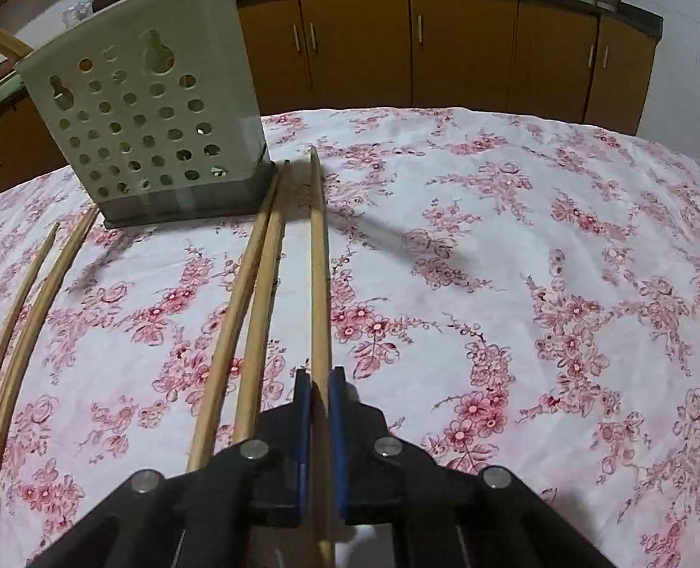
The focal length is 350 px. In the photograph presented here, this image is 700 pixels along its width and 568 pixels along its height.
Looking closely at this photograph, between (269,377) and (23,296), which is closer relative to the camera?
(269,377)

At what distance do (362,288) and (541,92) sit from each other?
1.49m

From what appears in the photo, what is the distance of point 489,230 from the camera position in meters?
0.19

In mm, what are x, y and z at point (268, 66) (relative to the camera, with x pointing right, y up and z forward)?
(-287, 816, 1117)

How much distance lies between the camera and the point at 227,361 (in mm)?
138

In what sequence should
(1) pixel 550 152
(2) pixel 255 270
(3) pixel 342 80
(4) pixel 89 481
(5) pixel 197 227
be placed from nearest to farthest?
(4) pixel 89 481 → (2) pixel 255 270 → (5) pixel 197 227 → (1) pixel 550 152 → (3) pixel 342 80

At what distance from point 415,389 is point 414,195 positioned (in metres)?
0.12

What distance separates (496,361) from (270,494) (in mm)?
105

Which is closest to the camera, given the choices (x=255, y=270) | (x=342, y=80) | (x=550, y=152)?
(x=255, y=270)

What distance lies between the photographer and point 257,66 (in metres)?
1.11

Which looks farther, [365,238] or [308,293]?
[365,238]

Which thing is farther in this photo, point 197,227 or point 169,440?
point 197,227

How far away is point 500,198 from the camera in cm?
20.7

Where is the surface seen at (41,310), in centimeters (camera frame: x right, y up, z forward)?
(-19.7, -1.6, 16.3)

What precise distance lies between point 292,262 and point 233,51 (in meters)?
0.12

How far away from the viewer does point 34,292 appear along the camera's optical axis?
0.18 m

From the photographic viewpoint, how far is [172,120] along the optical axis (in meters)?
0.16

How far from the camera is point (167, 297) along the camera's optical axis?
16.6cm

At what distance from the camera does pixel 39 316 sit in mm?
160

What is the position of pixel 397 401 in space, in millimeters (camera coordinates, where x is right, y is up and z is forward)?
(18, -44, 126)

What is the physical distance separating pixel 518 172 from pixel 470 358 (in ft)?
0.53

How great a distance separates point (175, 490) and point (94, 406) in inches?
4.07

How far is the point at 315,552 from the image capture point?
0.300 feet
